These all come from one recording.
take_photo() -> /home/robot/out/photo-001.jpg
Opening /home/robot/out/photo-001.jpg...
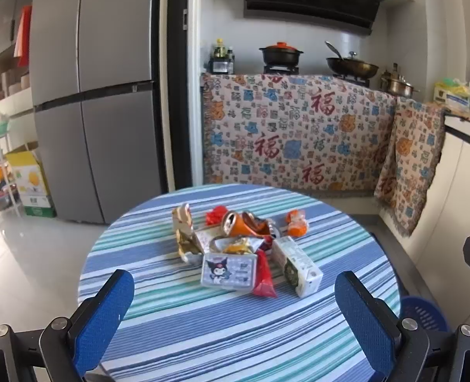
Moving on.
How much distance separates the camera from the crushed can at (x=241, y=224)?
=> roughly 41.7cm
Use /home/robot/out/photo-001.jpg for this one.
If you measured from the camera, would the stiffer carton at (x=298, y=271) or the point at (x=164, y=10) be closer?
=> the stiffer carton at (x=298, y=271)
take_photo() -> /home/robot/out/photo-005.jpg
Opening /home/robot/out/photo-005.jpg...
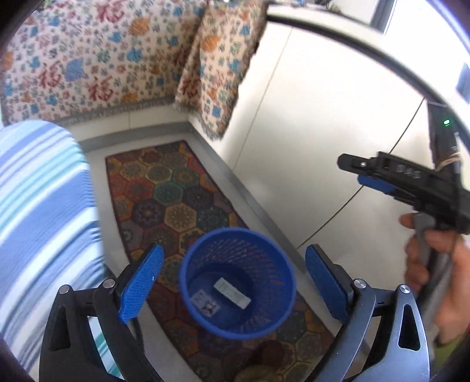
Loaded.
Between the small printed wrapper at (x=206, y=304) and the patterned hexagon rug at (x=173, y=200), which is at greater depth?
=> the patterned hexagon rug
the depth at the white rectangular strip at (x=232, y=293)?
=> roughly 47.5cm
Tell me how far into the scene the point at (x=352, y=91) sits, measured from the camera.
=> roughly 31.9cm
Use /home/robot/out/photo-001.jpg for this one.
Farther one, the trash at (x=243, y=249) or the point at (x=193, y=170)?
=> the point at (x=193, y=170)
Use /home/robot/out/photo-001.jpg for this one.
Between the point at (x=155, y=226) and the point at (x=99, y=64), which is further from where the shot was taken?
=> the point at (x=99, y=64)
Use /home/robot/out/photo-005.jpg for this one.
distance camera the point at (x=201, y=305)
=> roughly 43.8cm
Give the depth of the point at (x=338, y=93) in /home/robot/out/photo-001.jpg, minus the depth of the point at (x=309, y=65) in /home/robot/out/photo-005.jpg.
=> 56.7cm
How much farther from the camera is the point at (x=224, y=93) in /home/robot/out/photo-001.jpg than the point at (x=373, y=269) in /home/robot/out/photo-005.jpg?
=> 61.3cm
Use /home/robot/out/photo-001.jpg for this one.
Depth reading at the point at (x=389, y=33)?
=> roughly 116.9cm
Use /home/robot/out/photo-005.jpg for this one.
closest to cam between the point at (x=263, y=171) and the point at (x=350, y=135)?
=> the point at (x=350, y=135)
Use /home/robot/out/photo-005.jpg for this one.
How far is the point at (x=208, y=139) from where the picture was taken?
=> roughly 86.6cm
